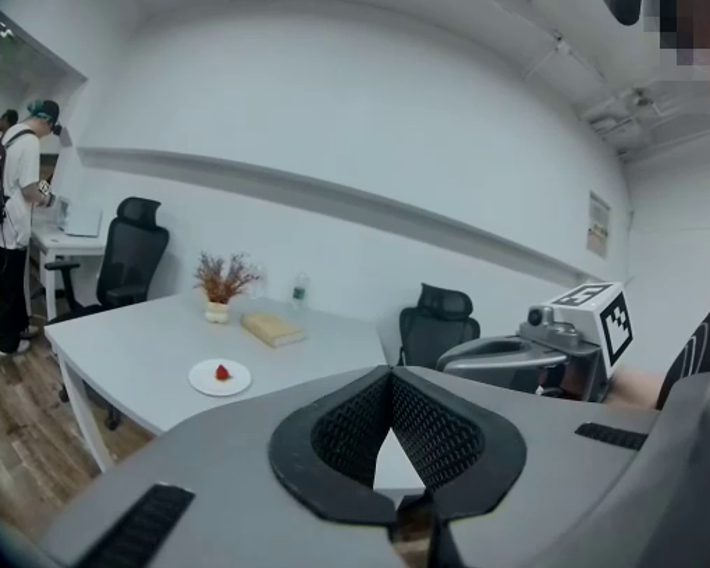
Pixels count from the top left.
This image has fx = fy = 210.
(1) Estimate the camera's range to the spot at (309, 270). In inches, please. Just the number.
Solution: 48.7
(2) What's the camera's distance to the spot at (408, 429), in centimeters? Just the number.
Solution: 9.0
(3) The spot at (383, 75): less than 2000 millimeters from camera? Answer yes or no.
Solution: yes
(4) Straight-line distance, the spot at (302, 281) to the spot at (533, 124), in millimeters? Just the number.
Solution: 2007
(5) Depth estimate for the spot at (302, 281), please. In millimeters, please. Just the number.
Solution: 1220
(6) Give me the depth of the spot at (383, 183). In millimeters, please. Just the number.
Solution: 1029
